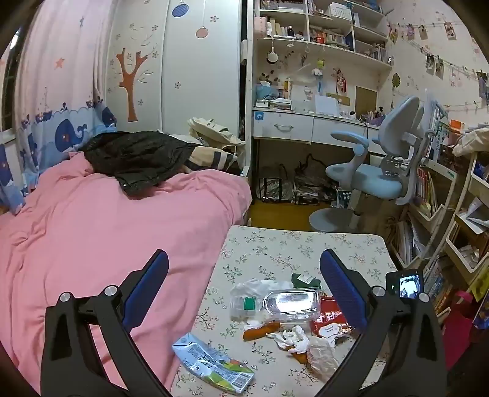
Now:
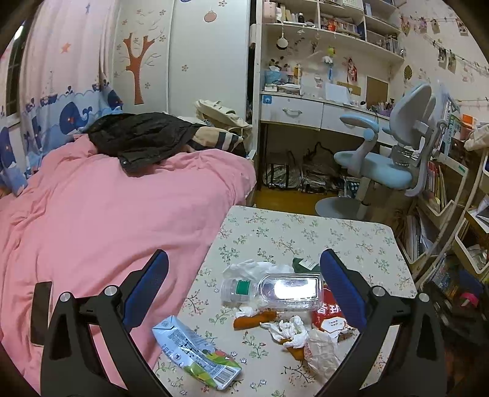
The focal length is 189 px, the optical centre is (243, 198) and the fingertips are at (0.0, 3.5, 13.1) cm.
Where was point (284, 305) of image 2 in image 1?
[287, 317]
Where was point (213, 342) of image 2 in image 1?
[226, 353]
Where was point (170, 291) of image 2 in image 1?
[183, 310]
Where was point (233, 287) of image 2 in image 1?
[240, 304]
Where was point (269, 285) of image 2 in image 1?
[272, 300]
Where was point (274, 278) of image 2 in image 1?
[276, 294]
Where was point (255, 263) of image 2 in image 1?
[259, 281]
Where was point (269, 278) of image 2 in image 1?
[272, 294]
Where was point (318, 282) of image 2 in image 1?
[315, 296]
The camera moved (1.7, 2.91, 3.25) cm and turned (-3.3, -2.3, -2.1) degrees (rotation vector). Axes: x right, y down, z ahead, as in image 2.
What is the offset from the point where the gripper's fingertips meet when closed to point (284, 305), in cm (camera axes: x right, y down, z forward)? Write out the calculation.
Match in image 1: (287, 317)
Lens distortion: too large to triangulate
Depth by eye: about 24.3 cm
Right of the camera: about 6.2 cm
Down from the camera: about 15.9 cm
From the fingertips = (right, down, depth) - fingertips = (6.2, 15.9, 24.3) - (0.0, 3.5, 13.1) = (6.2, 12.4, 11.2) cm
Between the fingers? no
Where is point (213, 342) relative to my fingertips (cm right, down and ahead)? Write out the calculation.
Match in image 1: (226, 353)
Lens distortion: noticeable, but triangulation still works here
Corrected for the turn = (226, 353) rotated by (3.3, 2.3, 2.1) degrees = (229, 335)
Disparity in x = 229 - 213 = 16 px
Pixels from centre = 229 - 243 = -14 px
Depth = (focal length * move right - pixels from centre * move ahead) / disparity = (189 * 1.7 - (-14) * 3.25) / 16 = (321.3 - (-45.5)) / 16 = 366.8 / 16 = 22.9 cm
Right of the camera: about -4.6 cm
Down from the camera: about 22.5 cm
From the fingertips = (right, down, depth) - fingertips = (-4.6, 22.5, 22.9) - (0.0, 3.5, 13.1) = (-4.6, 19.0, 9.8) cm
Between the fingers? no
